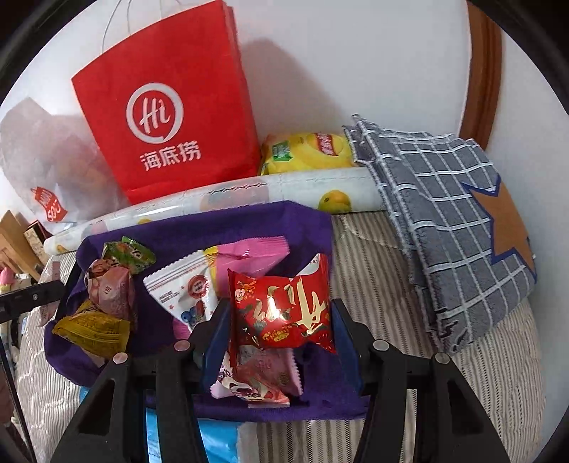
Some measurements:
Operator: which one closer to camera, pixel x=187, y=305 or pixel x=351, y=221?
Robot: Pixel x=187, y=305 is nearer the lens.
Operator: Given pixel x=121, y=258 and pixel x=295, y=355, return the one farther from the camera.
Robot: Pixel x=121, y=258 sits farther back.
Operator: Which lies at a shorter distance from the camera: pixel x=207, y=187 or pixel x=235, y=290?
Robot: Looks like pixel x=235, y=290.
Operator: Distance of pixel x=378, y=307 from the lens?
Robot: It's 7.6 in away.
